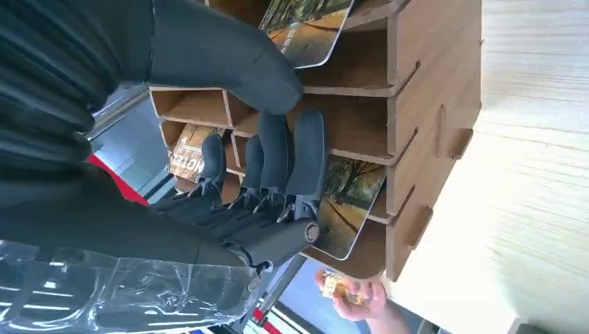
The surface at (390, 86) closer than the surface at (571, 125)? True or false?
true
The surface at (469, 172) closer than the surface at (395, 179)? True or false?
false
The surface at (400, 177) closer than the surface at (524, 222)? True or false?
true
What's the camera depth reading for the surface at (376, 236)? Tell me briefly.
The surface at (376, 236) sits about 15.7 centimeters away.
